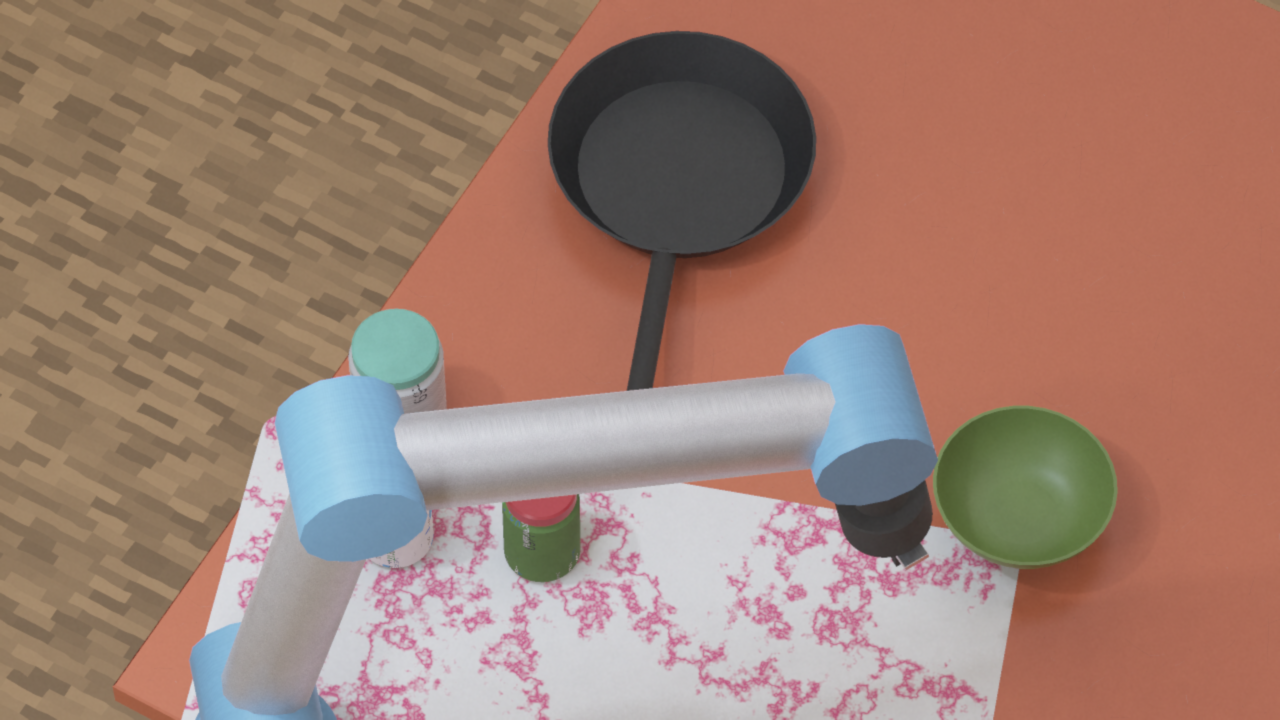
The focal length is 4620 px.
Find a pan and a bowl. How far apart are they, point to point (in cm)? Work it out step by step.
Pan: at (679, 155), depth ≈ 415.9 cm
Bowl: at (1024, 486), depth ≈ 398.1 cm
Gap in the image plane ≈ 41.6 cm
Depth gap = 415.9 − 398.1 = 17.8 cm
Straight-line distance = √(gap in the image plane² + depth gap²) = √(41.6² + 17.8²) = 45.2 cm
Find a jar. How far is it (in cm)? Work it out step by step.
Location: (542, 536)
Opposite edges: (503, 540), (579, 537)
Size in the image = √((579 − 503)² + (540 − 537)²) = 76 px
Real size ≈ 6.4 cm
Distance from the camera = focal length × real size / size in the image = 4620 × 6.4 / 76 = 389.1 cm
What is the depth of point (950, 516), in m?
3.938
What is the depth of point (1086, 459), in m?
3.965
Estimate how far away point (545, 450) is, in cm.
347.4
